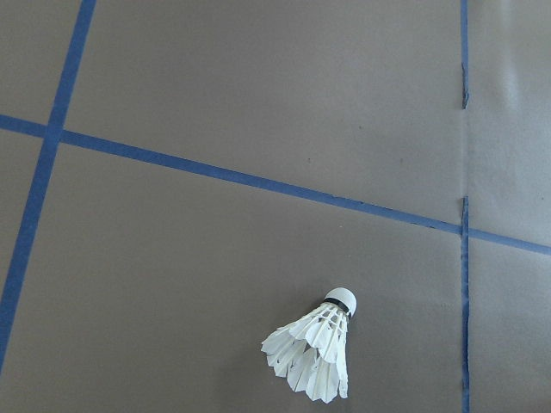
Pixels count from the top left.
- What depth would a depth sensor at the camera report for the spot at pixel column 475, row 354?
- 410 millimeters.
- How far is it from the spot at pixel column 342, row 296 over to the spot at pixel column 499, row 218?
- Just about 237 millimeters.
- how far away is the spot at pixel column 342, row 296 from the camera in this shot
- Depth: 344 millimeters.
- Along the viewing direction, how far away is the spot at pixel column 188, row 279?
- Its depth is about 297 millimeters.
